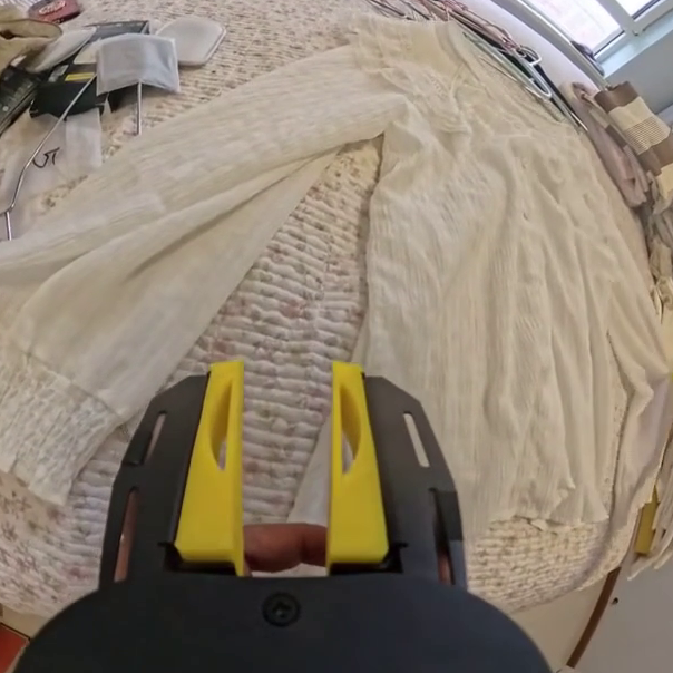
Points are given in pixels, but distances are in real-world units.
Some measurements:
Distance, pixel x=352, y=583 to pixel x=341, y=552? -> Somewhere around 1.1 centimeters.
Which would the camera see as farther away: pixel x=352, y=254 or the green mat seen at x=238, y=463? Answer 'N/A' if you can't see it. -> N/A
Does this frame include the white long sleeve shirt? Return a boolean. -> True
Point to the bed. Answer 'N/A' if you can't see it. -> x=289, y=311
